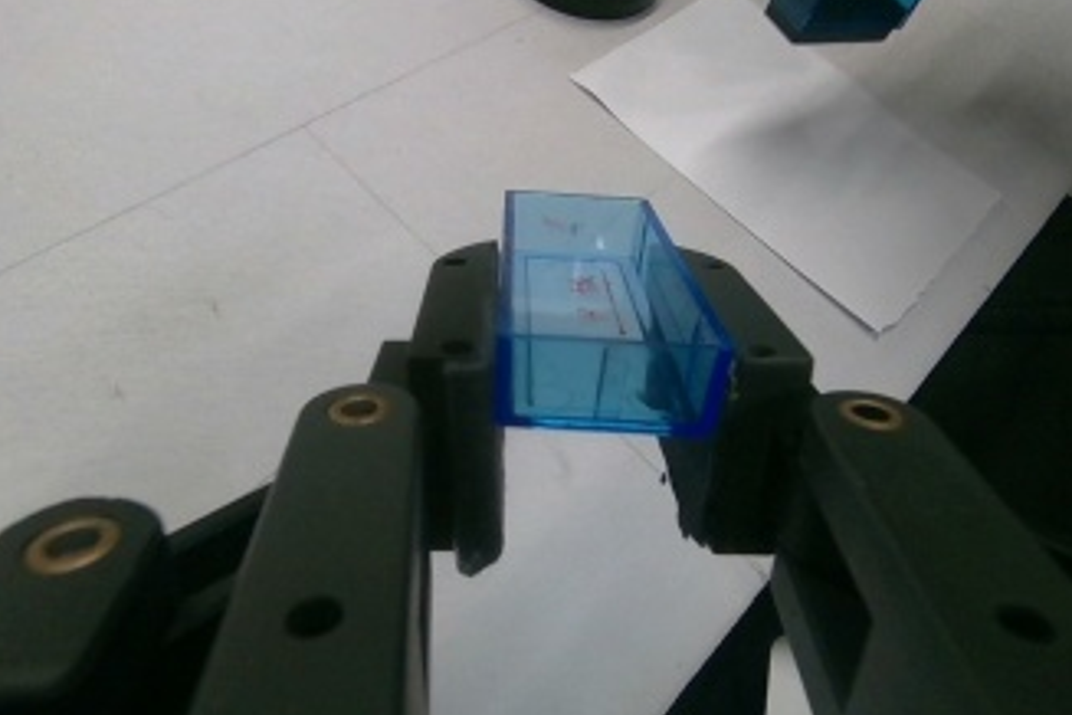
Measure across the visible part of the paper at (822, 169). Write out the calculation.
True span ≈ 14.8 cm
Edges: (650, 30), (943, 268)
Span in pixels = √((943 - 650)² + (268 - 30)²) = 377 px
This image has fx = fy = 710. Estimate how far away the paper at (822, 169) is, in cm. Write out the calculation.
Distance from the camera = focal length × true span / span in pixels = 710 × 14.8 / 377 = 27.9 cm
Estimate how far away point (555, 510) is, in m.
0.188
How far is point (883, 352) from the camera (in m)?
0.235
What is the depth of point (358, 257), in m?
0.213
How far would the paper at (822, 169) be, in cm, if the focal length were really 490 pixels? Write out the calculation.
Distance from the camera = focal length × true span / span in pixels = 490 × 14.8 / 377 = 19.2 cm
